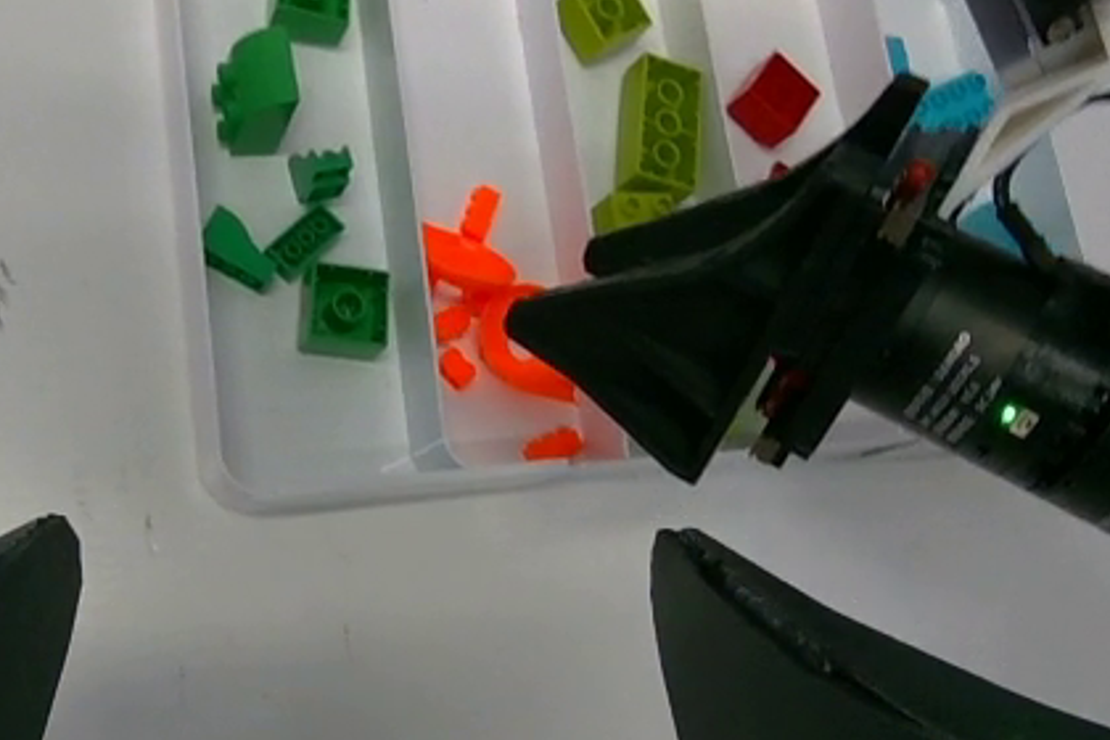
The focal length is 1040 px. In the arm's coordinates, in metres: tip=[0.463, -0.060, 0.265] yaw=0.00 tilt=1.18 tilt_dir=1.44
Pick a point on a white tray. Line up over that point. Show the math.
White tray: pixel (329, 498)
Where the gripper would land: (173, 640)
Error right in the image ≈ 0.054 m
Error up in the image ≈ 0.056 m
Image right, in the arm's axes = (cos(yaw), sin(yaw)) = (cos(0.00), sin(0.00)) = (1.000, 0.000)
Image up, in the arm's axes = (-sin(yaw), cos(yaw)) = (0.000, 1.000)
Move = error right · image right + error up · image up = 0.054 · (1.000, 0.000) + 0.056 · (0.000, 1.000) = (0.054, 0.056) m
New position = tip + move = (0.463, -0.060) + (0.054, 0.056) = (0.517, -0.004) m
Distance to move = √(0.054² + 0.056²) = 0.078 m
Lined up to begin with (within 0.02 m)? 0.078 ≥ 0.02, so no
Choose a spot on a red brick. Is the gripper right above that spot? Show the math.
Red brick: pixel (773, 96)
Where the gripper would land: (173, 640)
Error right in the image ≈ 0.261 m
Error up in the image ≈ 0.265 m
Image right, in the arm's axes = (cos(yaw), sin(yaw)) = (cos(0.00), sin(0.00)) = (1.000, 0.000)
Image up, in the arm's axes = (-sin(yaw), cos(yaw)) = (0.000, 1.000)
Move = error right · image right + error up · image up = 0.261 · (1.000, 0.000) + 0.265 · (0.000, 1.000) = (0.261, 0.265) m
New position = tip + move = (0.463, -0.060) + (0.261, 0.265) = (0.724, 0.205) m
Distance to move = √(0.261² + 0.265²) = 0.372 m
Lined up (within 0.02 m)? 0.372 ≥ 0.02, so no
